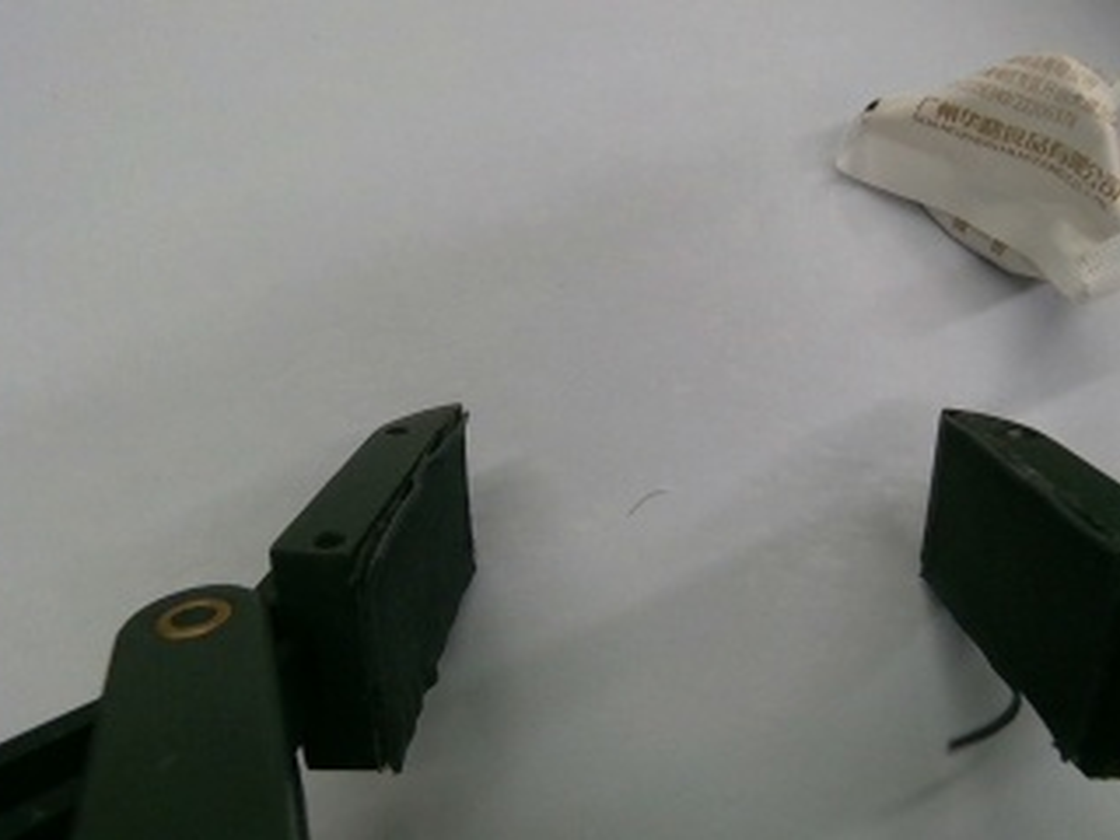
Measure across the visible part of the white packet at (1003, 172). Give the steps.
True span: about 3.0 cm
Edges: (967, 246), (1061, 58)
Span in the image = sqrt((1061 - 967)^2 + (246 - 58)^2) = 210 px
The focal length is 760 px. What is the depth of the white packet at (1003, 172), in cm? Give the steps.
Distance from the camera = focal length * true span / span in the image = 760 * 3.0 / 210 = 10.9 cm
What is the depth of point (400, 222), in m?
0.13
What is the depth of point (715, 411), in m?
0.12
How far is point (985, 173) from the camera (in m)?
0.12
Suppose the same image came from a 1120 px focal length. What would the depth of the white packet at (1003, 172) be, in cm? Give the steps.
Distance from the camera = focal length * true span / span in the image = 1120 * 3.0 / 210 = 16.0 cm
